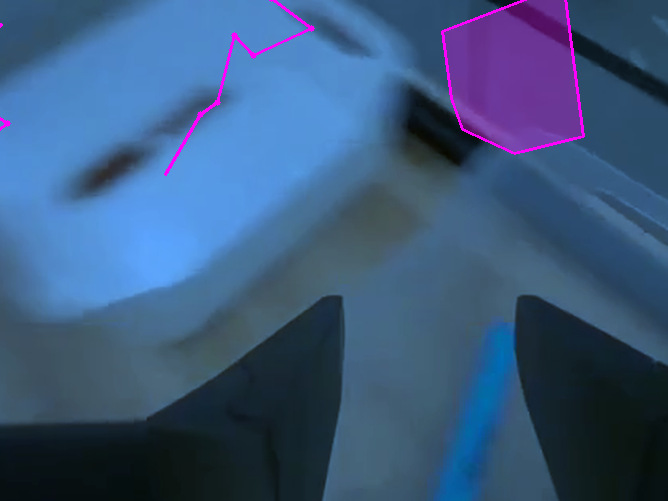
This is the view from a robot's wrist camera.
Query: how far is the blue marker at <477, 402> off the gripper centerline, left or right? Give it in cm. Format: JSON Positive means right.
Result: {"right_cm": 3.2}
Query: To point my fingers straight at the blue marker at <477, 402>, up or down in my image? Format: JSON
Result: {"estimate": "down"}
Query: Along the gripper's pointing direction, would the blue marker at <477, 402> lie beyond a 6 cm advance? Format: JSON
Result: {"estimate": true}
